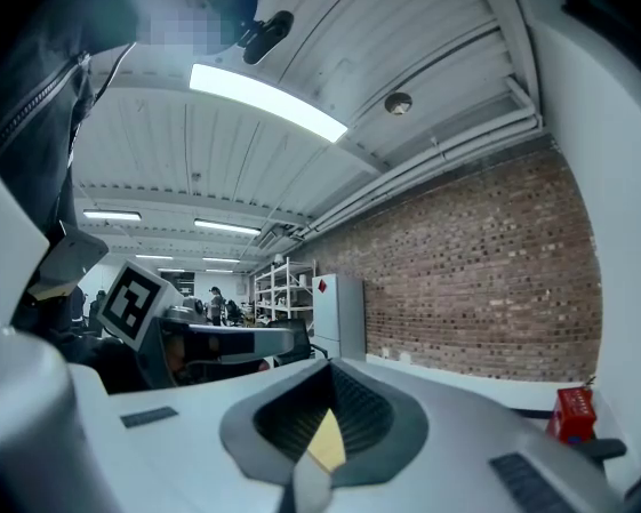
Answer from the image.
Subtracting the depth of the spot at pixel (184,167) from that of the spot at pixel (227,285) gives 11 ft.
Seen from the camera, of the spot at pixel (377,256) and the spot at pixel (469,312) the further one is the spot at pixel (377,256).
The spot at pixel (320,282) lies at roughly 7 ft from the camera.
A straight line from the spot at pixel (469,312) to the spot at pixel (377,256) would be 4 ft long.
